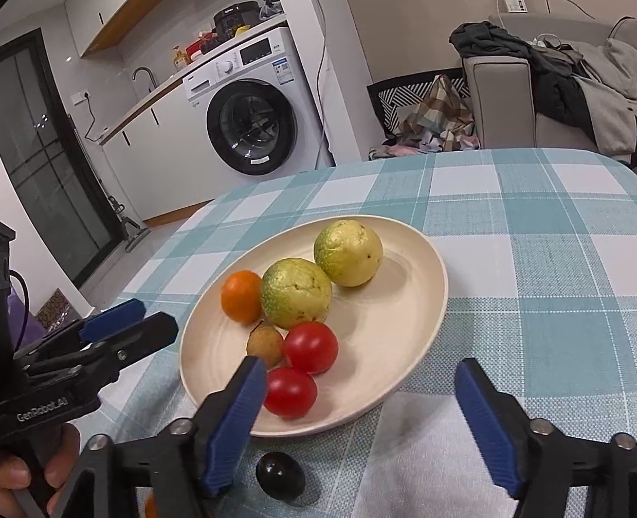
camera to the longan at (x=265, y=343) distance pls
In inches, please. 8.0 inches
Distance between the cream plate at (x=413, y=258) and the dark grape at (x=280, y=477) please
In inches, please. 7.1 inches
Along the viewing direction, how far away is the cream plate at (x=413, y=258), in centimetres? 23.7 centimetres
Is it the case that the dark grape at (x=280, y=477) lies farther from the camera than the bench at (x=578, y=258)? no
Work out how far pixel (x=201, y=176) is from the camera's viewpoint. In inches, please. 73.9 inches
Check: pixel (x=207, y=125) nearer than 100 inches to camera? yes
